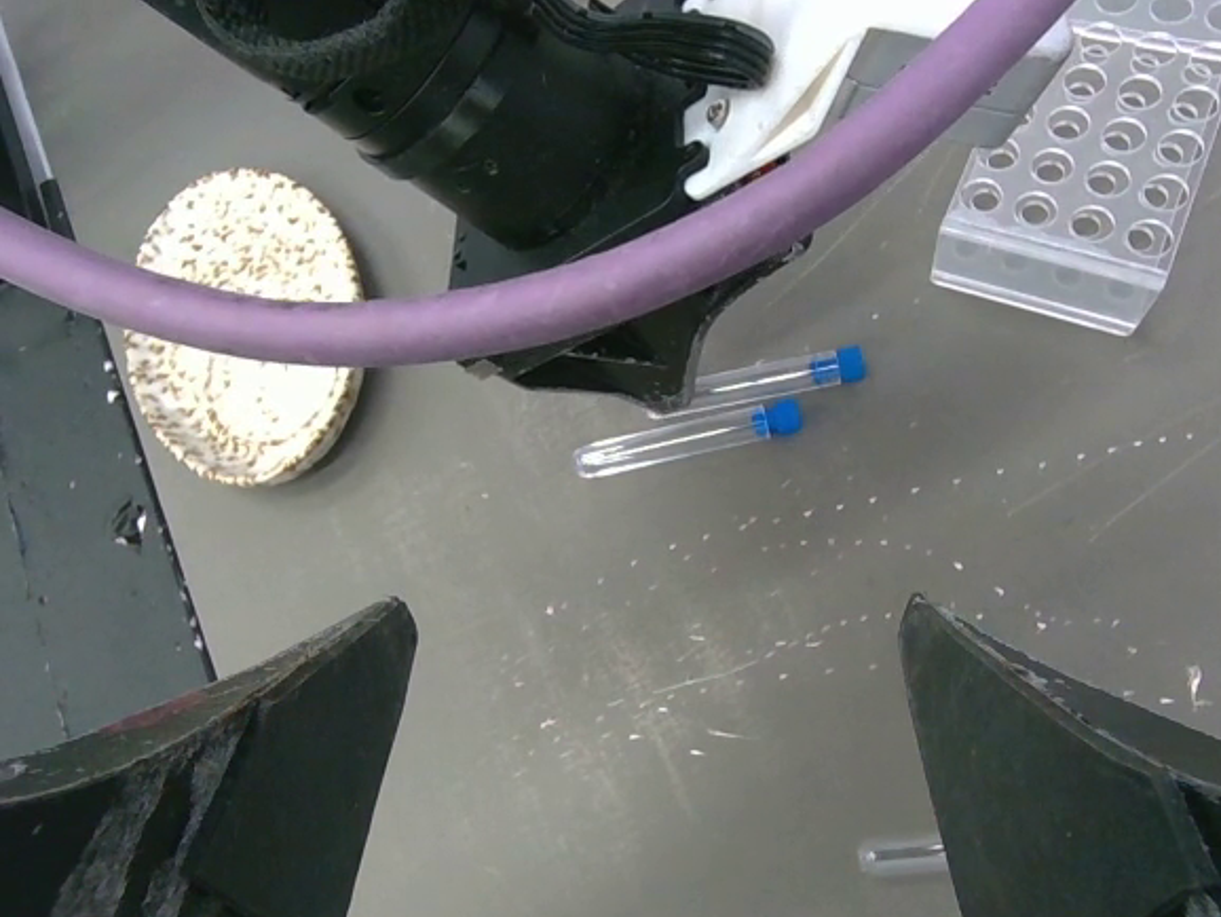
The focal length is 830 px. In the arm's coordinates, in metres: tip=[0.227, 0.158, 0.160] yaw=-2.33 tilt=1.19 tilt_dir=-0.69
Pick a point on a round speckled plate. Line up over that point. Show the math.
Round speckled plate: pixel (246, 231)
Spot straight below the gripper: (730, 700)
Gap right in the image ~ -0.224 m
Gap up in the image ~ 0.217 m
Image right, in the arm's axes = (cos(yaw), sin(yaw)) = (cos(-2.33), sin(-2.33)) = (-0.688, -0.725)
Image up, in the arm's axes = (-sin(yaw), cos(yaw)) = (0.725, -0.688)
Move = gap right * image right + gap up * image up = -0.224 * (-0.688, -0.725) + 0.217 * (0.725, -0.688) = (0.311, 0.013) m
Goal = tip + move = (0.227, 0.158) + (0.311, 0.013) = (0.538, 0.171) m
Distance to move = sqrt(0.311**2 + 0.013**2) = 0.311 m
Lined up before moving (within 0.02 m)? 0.311 >= 0.02, so no
